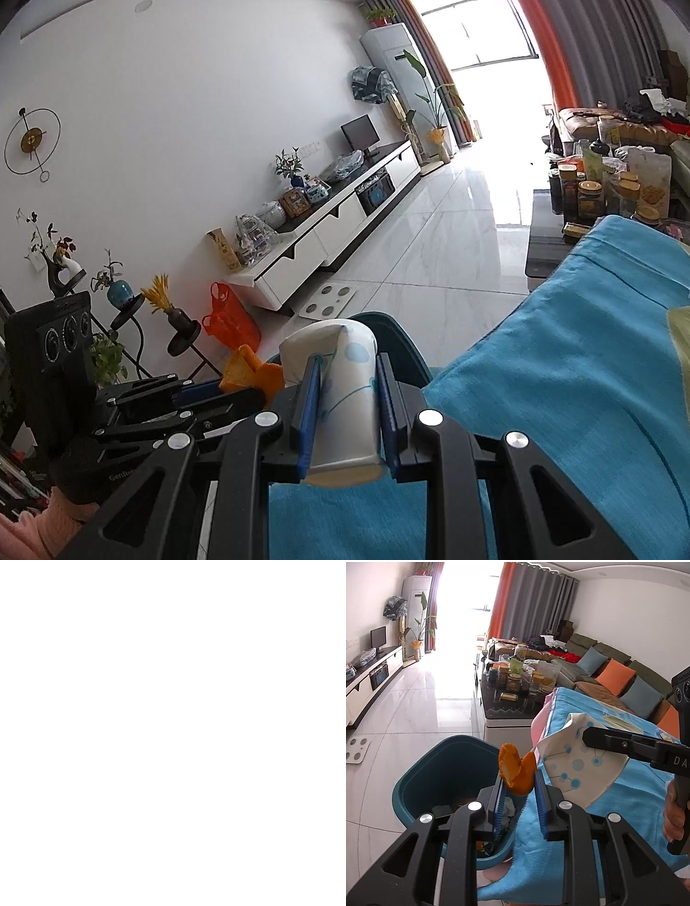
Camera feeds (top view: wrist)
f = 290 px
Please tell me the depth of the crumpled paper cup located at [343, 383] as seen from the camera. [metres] Approximately 0.099 metres.
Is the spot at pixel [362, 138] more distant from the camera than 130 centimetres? Yep.
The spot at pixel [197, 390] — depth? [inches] Approximately 6.4 inches.
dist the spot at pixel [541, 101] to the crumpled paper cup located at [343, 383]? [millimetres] Approximately 3821 millimetres.
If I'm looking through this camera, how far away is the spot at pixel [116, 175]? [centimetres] Approximately 118.1 centimetres.
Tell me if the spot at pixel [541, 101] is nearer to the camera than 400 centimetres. Yep.
